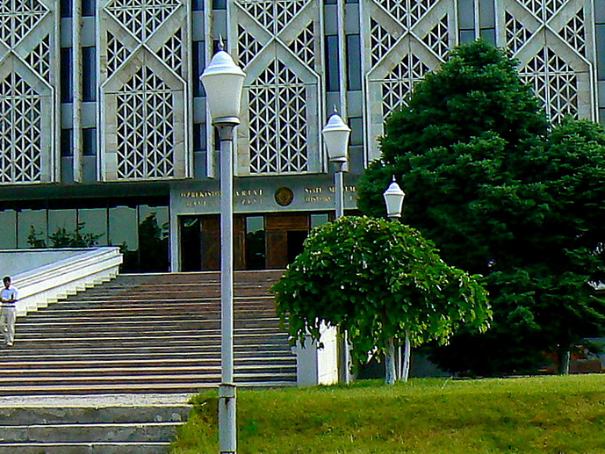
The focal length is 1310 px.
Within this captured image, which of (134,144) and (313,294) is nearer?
(313,294)

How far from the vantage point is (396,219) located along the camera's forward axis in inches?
970

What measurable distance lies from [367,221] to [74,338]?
33.9ft

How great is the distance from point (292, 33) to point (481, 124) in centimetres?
1455

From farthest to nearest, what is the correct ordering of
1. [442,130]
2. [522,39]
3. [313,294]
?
[522,39]
[442,130]
[313,294]

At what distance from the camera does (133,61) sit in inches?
1711

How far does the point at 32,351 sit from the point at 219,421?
39.1ft

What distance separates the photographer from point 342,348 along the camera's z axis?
23.2 meters

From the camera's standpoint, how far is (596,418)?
53.7 feet

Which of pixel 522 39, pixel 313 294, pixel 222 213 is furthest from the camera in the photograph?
pixel 522 39

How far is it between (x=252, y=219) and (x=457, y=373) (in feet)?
50.1

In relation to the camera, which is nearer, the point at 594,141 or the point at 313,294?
the point at 313,294

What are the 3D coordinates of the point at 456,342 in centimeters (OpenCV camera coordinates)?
(332, 250, 2876)

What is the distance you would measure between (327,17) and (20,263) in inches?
507

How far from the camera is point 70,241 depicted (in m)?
45.2

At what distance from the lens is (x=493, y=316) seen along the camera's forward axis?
92.4 ft

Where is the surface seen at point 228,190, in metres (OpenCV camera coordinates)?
(-0.78, -0.39, 13.74)

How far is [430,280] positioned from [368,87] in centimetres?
2518

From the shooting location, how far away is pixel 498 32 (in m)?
42.1

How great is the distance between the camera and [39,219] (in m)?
45.8

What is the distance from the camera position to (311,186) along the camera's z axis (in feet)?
144

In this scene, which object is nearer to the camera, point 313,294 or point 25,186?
point 313,294

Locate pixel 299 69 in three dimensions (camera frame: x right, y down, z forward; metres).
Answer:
(-0.08, -5.16, 42.84)
